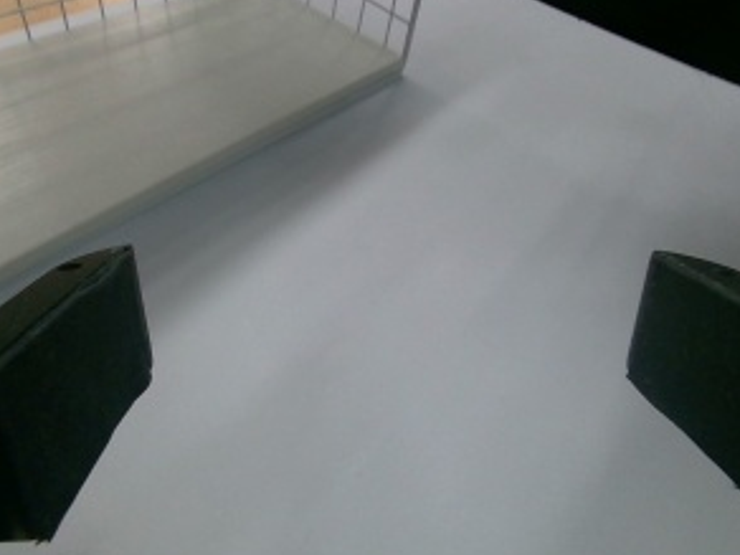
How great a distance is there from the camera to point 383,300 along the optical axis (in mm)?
267

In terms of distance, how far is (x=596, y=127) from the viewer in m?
0.407

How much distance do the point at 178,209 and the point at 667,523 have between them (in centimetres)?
26.2

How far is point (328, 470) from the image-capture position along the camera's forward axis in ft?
0.677

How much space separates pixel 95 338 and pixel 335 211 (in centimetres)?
22.8

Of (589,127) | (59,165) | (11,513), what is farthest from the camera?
(589,127)

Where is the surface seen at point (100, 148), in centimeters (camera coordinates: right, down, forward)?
(-14.0, -6.7, 28.0)

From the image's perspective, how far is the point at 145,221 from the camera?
0.892 ft

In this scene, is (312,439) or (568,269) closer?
(312,439)

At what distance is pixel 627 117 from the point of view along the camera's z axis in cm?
42.5

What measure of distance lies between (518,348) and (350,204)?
0.119 m

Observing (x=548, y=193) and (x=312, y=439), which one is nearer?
(x=312, y=439)

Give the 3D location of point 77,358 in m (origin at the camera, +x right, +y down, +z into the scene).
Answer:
(-0.041, 0.011, 0.075)

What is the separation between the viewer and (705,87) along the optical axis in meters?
0.482

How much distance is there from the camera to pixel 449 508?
205 millimetres

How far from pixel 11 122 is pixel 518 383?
0.286m

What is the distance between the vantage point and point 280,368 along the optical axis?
0.232 metres

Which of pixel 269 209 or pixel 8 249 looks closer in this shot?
pixel 8 249

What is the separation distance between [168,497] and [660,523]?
0.188 meters

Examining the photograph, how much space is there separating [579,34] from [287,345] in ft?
1.425

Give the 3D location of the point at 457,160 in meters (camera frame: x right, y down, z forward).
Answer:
(0.055, -0.074, 0.352)

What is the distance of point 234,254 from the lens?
26.9 centimetres

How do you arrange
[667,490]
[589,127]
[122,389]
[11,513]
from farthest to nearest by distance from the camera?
[589,127], [667,490], [122,389], [11,513]
